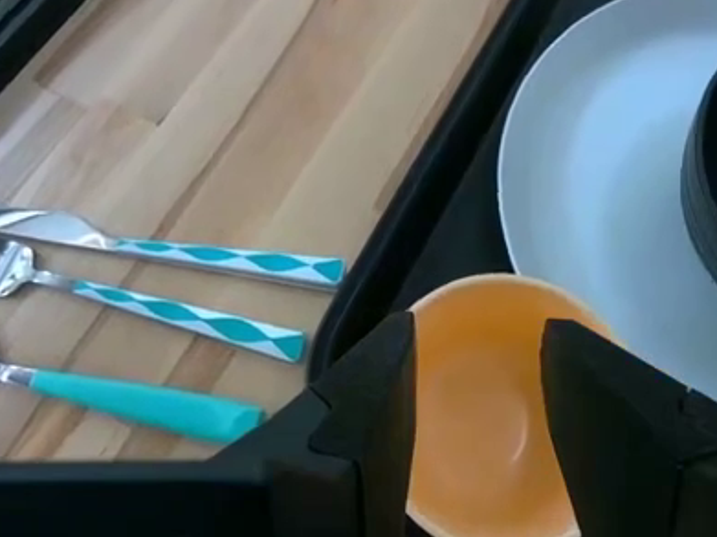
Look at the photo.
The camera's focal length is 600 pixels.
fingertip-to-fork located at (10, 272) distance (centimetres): 28.8
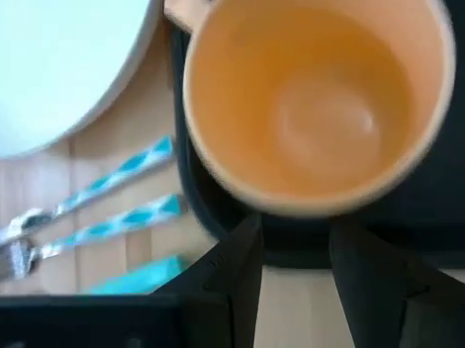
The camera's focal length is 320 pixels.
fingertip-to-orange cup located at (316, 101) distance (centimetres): 6.5
